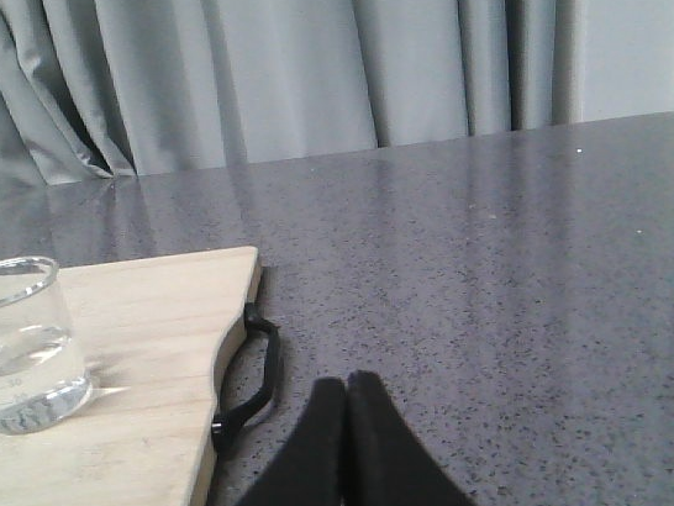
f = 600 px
Prompt: Estimate the distance from the camera to the spot at pixel <448, 69>. (Unit: cm)
Response: 69.2cm

Prompt: How far is the pale board at <140, 391> from where the picture was taken? (Unit: cm)
Response: 27.2cm

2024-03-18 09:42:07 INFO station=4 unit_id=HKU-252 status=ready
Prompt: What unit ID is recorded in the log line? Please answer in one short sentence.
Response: The recorded unit ID is HKU-252.

Prompt: Quick check: how far is the spot at pixel <9, 386> from the pale board at <140, 391>? (Unit: cm)
Response: 5.1cm

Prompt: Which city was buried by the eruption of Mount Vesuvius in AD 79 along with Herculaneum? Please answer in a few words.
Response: The Roman city of Pompeii

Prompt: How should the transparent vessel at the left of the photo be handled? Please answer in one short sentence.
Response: It should be grasped gently and kept upright, as it may be fragile.

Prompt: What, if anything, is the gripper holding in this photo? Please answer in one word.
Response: Nothing

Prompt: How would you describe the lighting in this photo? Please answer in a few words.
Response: Fairly even and cool-toned

